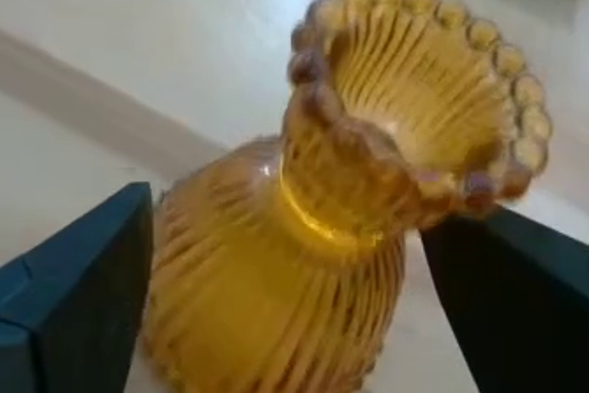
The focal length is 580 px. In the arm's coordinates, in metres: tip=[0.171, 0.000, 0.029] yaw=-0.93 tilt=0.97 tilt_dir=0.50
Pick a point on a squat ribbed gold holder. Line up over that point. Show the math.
Squat ribbed gold holder: pixel (254, 214)
Spot straight below the gripper: (253, 287)
Gap right in the image ~ -0.011 m
Gap up in the image ~ -0.003 m
Image right, in the arm's axes = (cos(yaw), sin(yaw)) = (cos(-0.93), sin(-0.93)) = (0.598, -0.802)
Image up, in the arm's axes = (-sin(yaw), cos(yaw)) = (0.802, 0.598)
Move = gap right * image right + gap up * image up = -0.011 * (0.598, -0.802) + (-0.003) * (0.802, 0.598) = (-0.009, 0.007) m
New position = tip + move = (0.171, 0.000) + (-0.009, 0.007) = (0.162, 0.007) m
Length of the move = sqrt((-0.009)**2 + 0.007**2) = 0.011 m
Lined up already (within 0.02 m)? 0.011 < 0.02, so yes
